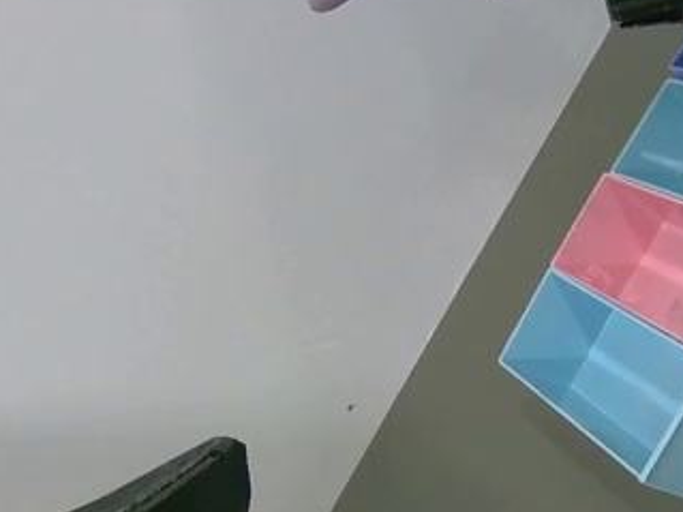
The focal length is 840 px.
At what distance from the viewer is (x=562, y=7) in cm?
72.4

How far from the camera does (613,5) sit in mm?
404

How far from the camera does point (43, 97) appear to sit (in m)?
0.611

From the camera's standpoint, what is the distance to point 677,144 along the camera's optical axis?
1.822ft

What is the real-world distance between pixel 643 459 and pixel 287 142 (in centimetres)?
36.8

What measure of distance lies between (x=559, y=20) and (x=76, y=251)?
0.436 m

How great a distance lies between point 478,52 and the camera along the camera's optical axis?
0.710 m

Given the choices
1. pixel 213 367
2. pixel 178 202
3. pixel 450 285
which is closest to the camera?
pixel 178 202

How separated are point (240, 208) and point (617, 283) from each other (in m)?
0.294

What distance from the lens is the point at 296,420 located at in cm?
74.5

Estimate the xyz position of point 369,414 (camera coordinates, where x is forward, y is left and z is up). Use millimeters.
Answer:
(769, -26, -146)

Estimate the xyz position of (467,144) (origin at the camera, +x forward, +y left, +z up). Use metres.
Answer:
(0.729, -0.110, 0.096)

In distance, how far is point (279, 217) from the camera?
2.264ft

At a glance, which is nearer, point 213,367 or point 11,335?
point 11,335

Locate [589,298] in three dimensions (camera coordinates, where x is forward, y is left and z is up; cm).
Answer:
(56.4, -17.2, -2.9)

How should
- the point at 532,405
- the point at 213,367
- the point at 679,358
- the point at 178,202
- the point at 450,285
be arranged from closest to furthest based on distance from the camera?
the point at 679,358, the point at 532,405, the point at 178,202, the point at 213,367, the point at 450,285

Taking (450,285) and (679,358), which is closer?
(679,358)

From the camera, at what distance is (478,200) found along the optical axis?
2.454ft

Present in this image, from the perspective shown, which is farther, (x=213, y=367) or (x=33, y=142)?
(x=213, y=367)

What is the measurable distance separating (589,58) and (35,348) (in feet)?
1.695

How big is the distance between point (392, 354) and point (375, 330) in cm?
3.0

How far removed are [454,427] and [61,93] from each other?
37.9cm

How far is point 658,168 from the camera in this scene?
55.6 centimetres
